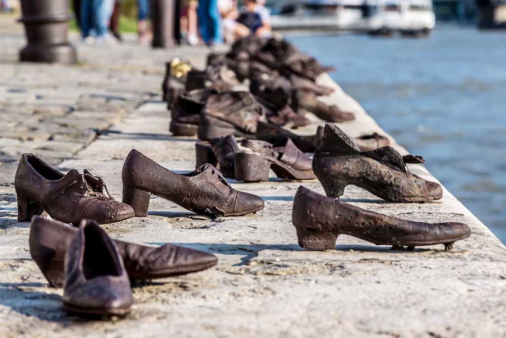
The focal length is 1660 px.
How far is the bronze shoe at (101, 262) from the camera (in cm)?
392.8
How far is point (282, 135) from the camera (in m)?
8.77
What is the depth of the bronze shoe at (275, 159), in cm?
751.2
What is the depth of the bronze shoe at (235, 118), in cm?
970.3
